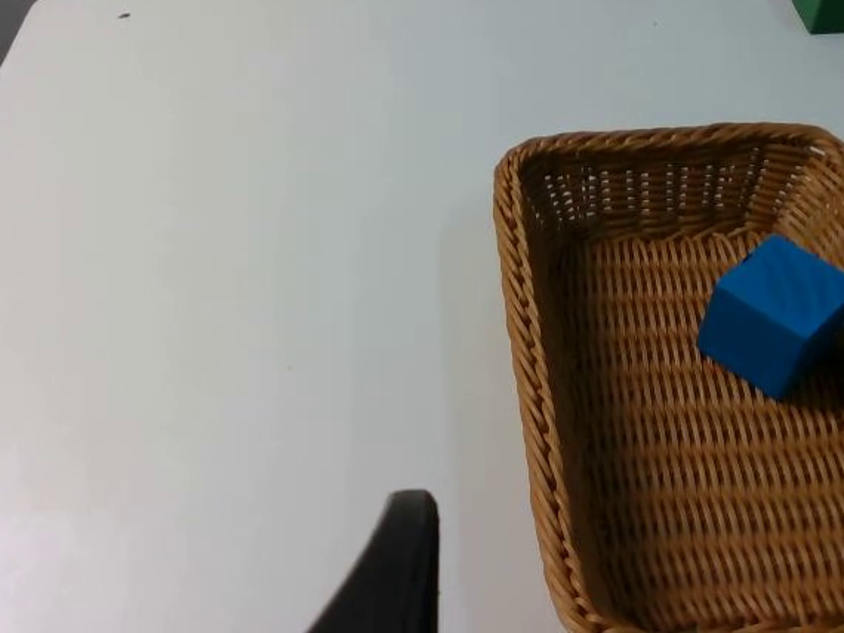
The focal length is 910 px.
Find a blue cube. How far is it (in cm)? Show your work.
Position in the image: (779, 307)
Endpoints: (735, 372), (812, 254)
Apparent span = sqrt((812 - 735)^2 + (372 - 254)^2) = 141 px
Actual span ≈ 6.9 cm
Depth = focal length * actual span / apparent span = 910 * 6.9 / 141 = 44.5 cm
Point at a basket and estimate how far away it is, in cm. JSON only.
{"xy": [702, 506], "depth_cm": 42.4}
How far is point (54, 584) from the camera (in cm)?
42.2
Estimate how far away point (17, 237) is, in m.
0.575
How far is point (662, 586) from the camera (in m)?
0.099
